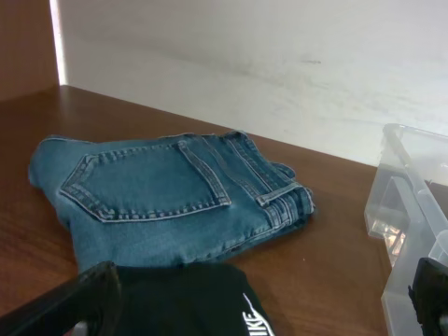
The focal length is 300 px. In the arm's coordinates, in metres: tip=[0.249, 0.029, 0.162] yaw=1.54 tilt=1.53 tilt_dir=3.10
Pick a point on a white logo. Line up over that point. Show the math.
White logo: at (253, 318)
Spot straight below the gripper: below the picture
Error right in the picture ≈ 0.017 m
Error up in the picture ≈ 0.080 m
Picture right, in the arm's axes = (cos(yaw), sin(yaw)) = (cos(1.54), sin(1.54)) = (0.031, 1.000)
Picture up, in the arm's axes = (-sin(yaw), cos(yaw)) = (-1.000, 0.031)
Move = error right · picture right + error up · picture up = 0.017 · (0.031, 1.000) + 0.080 · (-1.000, 0.031) = (-0.079, 0.019) m
Target = tip + move = (0.249, 0.029) + (-0.079, 0.019) = (0.170, 0.048) m
Distance to move = √((-0.079)² + 0.019²) = 0.081 m
Already lined up (within 0.02 m)? 0.081 ≥ 0.02, so no
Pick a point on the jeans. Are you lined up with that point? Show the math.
Jeans: at (170, 201)
Spot straight below the gripper: below the picture
Error right in the picture ≈ -0.079 m
Error up in the picture ≈ 0.189 m
Picture right, in the arm's axes = (cos(yaw), sin(yaw)) = (cos(1.54), sin(1.54)) = (0.031, 1.000)
Picture up, in the arm's axes = (-sin(yaw), cos(yaw)) = (-1.000, 0.031)
Move = error right · picture right + error up · picture up = -0.079 · (0.031, 1.000) + 0.189 · (-1.000, 0.031) = (-0.191, -0.073) m
Target = tip + move = (0.249, 0.029) + (-0.191, -0.073) = (0.058, -0.044) m
Distance to move = √((-0.191)² + (-0.073)²) = 0.204 m
Lined up (within 0.02 m)? 0.204 ≥ 0.02, so no
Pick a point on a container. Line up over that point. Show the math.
Container: at (443, 174)
Spot straight below the gripper: below the picture
Error right in the picture ≈ 0.275 m
Error up in the picture ≈ 0.314 m
Picture right, in the arm's axes = (cos(yaw), sin(yaw)) = (cos(1.54), sin(1.54)) = (0.031, 1.000)
Picture up, in the arm's axes = (-sin(yaw), cos(yaw)) = (-1.000, 0.031)
Move = error right · picture right + error up · picture up = 0.275 · (0.031, 1.000) + 0.314 · (-1.000, 0.031) = (-0.305, 0.285) m
Target = tip + move = (0.249, 0.029) + (-0.305, 0.285) = (-0.056, 0.314) m
Distance to move = √((-0.305)² + 0.285²) = 0.417 m
Already lined up (within 0.02 m)? 0.417 ≥ 0.02, so no
